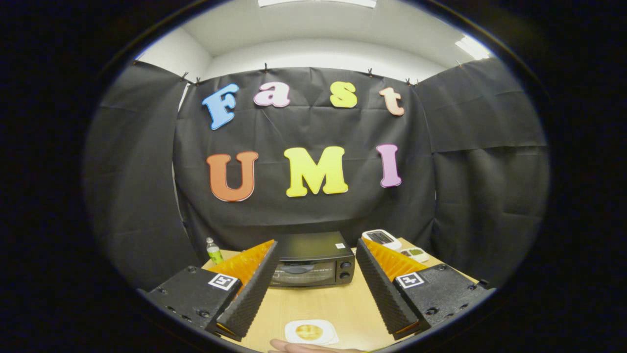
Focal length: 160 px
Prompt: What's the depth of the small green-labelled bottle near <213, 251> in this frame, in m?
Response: 0.51 m

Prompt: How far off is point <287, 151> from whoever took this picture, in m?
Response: 0.88 m

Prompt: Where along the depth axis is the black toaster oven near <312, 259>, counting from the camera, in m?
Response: 0.44 m

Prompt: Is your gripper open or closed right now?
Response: My gripper is open, with a wide gap between its two fingers.

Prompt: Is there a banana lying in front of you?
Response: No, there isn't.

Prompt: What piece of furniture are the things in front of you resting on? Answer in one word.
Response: Table

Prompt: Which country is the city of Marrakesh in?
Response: Morocco

